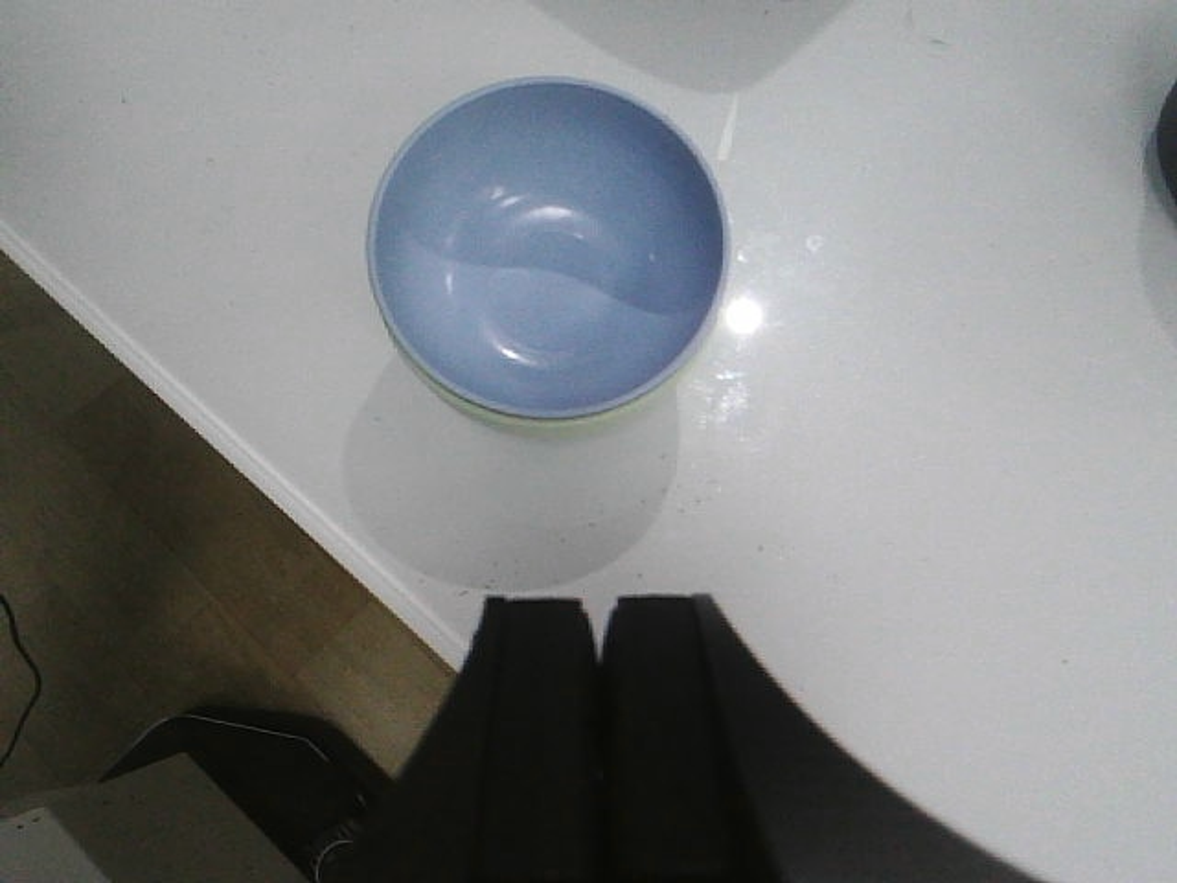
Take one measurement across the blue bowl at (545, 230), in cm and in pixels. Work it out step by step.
Physical size ≈ 13.4 cm
Edge pixels: (368, 248), (723, 248)
Size in pixels = 723 - 368 = 355 px
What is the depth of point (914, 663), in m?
0.350
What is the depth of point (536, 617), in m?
0.106
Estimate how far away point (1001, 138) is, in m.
0.458
